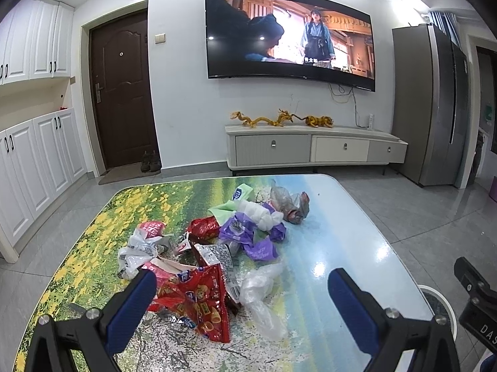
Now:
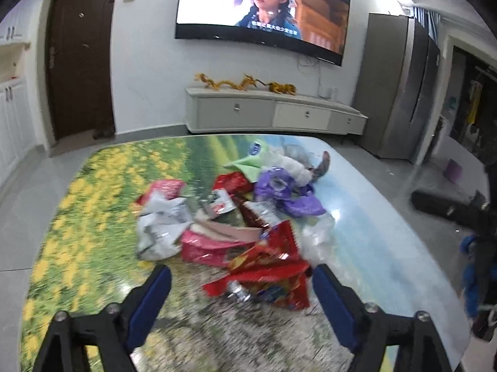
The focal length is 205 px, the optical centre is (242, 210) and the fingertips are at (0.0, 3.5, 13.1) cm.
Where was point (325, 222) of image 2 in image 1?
[268, 267]
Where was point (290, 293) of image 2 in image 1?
[207, 325]
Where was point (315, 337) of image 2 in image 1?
[220, 370]
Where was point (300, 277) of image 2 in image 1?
[222, 313]
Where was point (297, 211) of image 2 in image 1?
[250, 255]
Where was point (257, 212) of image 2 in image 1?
[201, 253]
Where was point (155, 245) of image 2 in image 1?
[126, 269]
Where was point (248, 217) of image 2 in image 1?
[198, 257]
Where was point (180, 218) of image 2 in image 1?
[149, 252]
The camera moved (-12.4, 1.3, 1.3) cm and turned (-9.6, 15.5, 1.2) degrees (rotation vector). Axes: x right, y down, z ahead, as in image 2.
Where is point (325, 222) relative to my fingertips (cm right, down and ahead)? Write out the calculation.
Same point in image 1: (268, 267)
Lens distortion: small
Without the rotation = (268, 267) rotated by (9.6, -15.5, -1.2) degrees = (213, 231)
Shift in x = 213 - 325 = -112 px
Pixels from centre = 213 - 242 = -29 px
Depth = (focal length * move right - pixels from centre * move ahead) / shift = (205 * (-12.4) - (-29) * 1.3) / (-112) = (-2542 - (-37.7)) / (-112) = -2504.3 / (-112) = 22.4 cm
Right of the camera ≈ 9.5 cm
Down from the camera ≈ 1.4 cm
Offset = (right, down, depth) - fingertips = (9.5, 1.4, 22.4) - (0.0, 3.5, 13.1) = (9.5, -2.1, 9.3) cm
Between the fingers? no
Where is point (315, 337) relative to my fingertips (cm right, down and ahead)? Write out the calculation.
Same point in image 1: (220, 370)
Lens distortion: too large to triangulate
Depth ≈ 14.8 cm
Right of the camera ≈ 6.4 cm
Down from the camera ≈ 11.3 cm
Offset = (right, down, depth) - fingertips = (6.4, 11.3, 14.8) - (0.0, 3.5, 13.1) = (6.4, 7.8, 1.7) cm
Between the fingers? no
